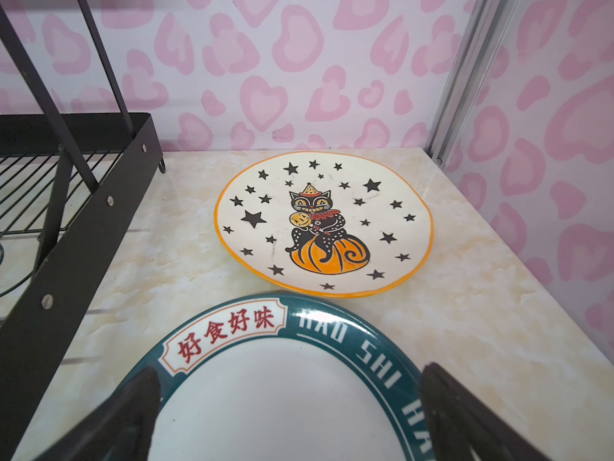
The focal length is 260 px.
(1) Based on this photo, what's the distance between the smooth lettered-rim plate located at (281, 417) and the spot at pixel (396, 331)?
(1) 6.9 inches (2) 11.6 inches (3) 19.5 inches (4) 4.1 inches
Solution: (4) 4.1 inches
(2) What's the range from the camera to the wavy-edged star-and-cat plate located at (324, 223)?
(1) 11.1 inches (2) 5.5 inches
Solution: (1) 11.1 inches
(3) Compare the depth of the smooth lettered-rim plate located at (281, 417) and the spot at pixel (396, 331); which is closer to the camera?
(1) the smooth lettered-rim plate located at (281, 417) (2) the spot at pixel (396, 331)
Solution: (1) the smooth lettered-rim plate located at (281, 417)
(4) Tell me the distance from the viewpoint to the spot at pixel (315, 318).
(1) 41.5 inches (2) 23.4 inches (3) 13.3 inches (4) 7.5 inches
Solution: (4) 7.5 inches
